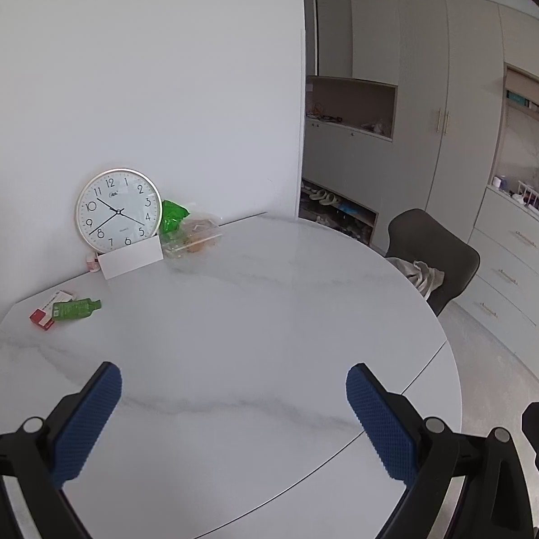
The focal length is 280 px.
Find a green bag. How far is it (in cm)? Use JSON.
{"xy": [172, 215], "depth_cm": 84.3}
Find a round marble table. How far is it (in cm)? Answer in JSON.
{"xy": [238, 342], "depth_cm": 60.5}
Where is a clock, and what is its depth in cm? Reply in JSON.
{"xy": [119, 210], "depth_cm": 74.4}
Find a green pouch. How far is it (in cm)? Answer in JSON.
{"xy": [76, 309], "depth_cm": 67.2}
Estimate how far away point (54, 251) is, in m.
0.723
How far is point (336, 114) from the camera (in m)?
2.067
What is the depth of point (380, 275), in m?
0.763
